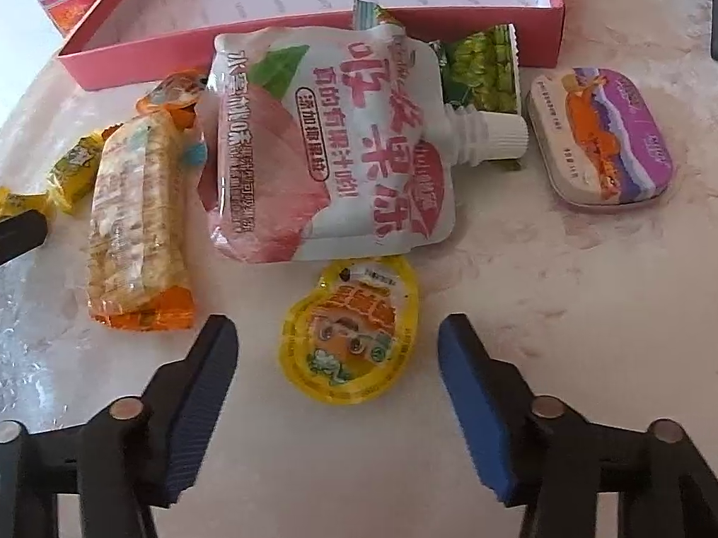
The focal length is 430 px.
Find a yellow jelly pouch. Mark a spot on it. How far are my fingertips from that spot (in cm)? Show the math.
Where the fingertips would meet: at (344, 328), depth ≈ 12.9 cm
Yellow jelly pouch: at (348, 337), depth ≈ 11.2 cm
Forward = object depth - fingertip depth = 11.2 - 12.9 = -1.7 cm
Right of the fingertips ≈ 0.1 cm
Down from the fingertips ≈ -0.3 cm
Total distance = √(forward² + right² + down²) = √((-1.7)² + 0.1² + (-0.3)²) = 1.7 cm
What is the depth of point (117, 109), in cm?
22.2
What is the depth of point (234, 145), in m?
0.120
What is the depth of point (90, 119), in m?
0.225
